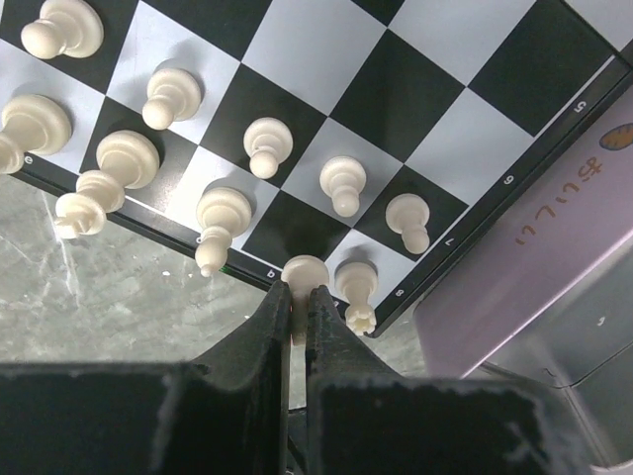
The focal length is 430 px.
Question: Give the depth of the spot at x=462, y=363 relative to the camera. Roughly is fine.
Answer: about 16 centimeters

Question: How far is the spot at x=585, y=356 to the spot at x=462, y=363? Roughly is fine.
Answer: about 11 centimeters

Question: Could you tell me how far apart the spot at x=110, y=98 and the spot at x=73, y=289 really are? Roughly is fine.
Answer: about 11 centimeters

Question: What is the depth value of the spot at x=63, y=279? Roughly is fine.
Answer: about 20 centimeters

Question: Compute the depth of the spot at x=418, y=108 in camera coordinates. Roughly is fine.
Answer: about 14 centimeters

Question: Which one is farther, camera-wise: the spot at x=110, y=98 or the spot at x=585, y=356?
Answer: the spot at x=585, y=356

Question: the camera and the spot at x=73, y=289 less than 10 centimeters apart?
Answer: no

